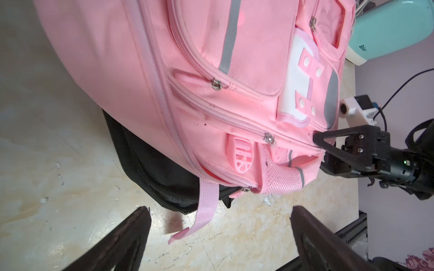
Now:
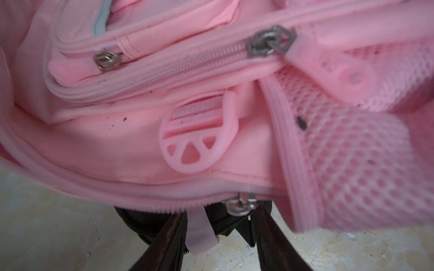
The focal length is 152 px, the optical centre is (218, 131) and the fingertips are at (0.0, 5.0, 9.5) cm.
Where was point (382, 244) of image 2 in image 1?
[279, 209]
